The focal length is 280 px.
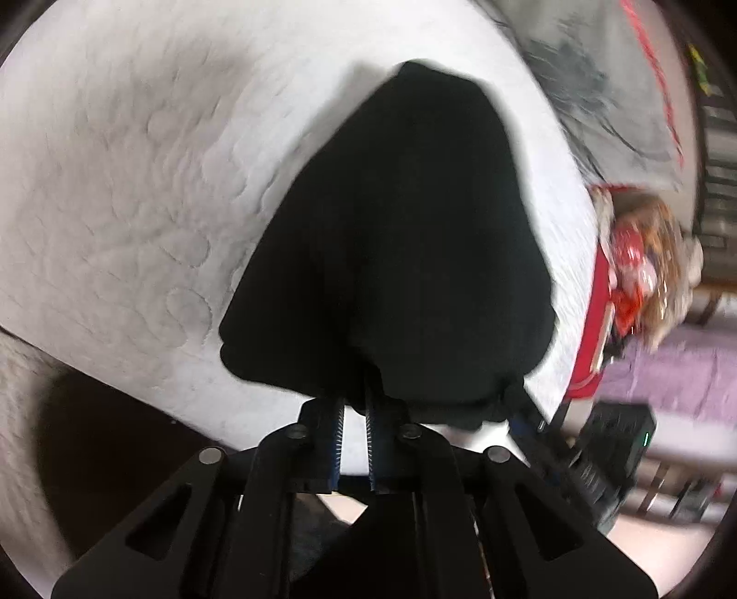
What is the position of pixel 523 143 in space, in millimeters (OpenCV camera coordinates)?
(175, -167, 228)

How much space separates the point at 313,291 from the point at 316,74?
0.108 meters

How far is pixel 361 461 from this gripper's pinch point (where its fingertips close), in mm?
114

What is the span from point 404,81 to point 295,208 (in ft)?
0.283

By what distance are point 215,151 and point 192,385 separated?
0.346 feet

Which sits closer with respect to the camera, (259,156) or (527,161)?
(259,156)

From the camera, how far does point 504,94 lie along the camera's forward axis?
0.205m

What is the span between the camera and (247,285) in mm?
111

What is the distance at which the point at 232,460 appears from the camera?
2.60 inches

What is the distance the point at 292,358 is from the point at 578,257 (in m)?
0.496

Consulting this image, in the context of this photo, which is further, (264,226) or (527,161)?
(527,161)

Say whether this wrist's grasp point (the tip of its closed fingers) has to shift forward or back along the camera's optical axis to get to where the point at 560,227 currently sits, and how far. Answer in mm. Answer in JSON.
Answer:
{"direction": "forward", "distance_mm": 179}

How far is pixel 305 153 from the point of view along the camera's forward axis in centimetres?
11.3

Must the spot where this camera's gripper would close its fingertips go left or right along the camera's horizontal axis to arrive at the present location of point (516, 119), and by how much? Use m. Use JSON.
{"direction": "right", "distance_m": 0.168}

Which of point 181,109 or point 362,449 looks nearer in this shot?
point 181,109

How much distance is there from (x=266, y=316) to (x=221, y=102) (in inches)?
3.70

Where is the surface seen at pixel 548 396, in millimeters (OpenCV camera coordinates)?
(314, 154, 371)

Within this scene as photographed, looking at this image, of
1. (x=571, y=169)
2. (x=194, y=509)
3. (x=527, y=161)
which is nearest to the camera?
(x=194, y=509)

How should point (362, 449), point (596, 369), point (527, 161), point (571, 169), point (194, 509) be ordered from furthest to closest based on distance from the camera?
point (596, 369)
point (571, 169)
point (527, 161)
point (362, 449)
point (194, 509)

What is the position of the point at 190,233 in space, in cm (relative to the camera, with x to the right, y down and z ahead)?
(-6.6, -2.7, 9.6)

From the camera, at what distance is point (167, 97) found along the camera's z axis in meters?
0.072

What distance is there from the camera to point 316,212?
114mm

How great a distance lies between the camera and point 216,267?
10.6 cm

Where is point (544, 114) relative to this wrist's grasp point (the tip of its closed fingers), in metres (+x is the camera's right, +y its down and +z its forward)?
(0.278, -0.313, 0.152)

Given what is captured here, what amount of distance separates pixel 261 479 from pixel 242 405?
3.33 inches

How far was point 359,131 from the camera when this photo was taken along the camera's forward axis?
117mm

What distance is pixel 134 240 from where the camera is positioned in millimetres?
85
